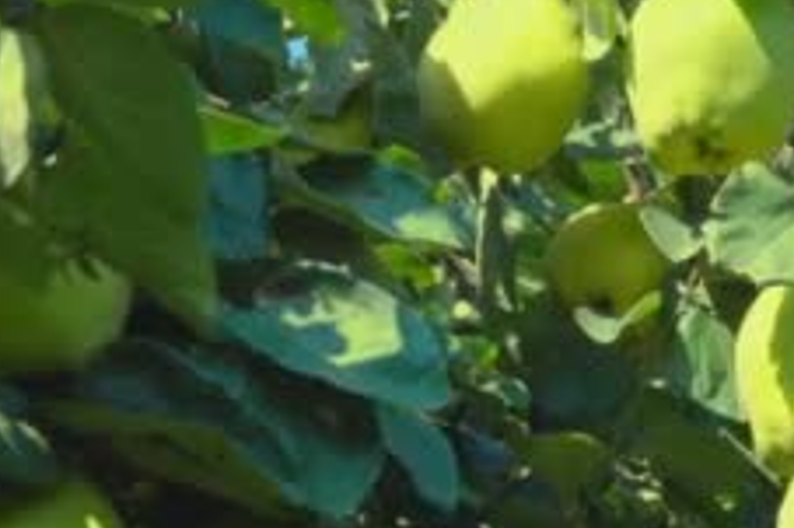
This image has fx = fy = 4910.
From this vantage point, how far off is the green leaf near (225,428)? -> About 1610 mm.
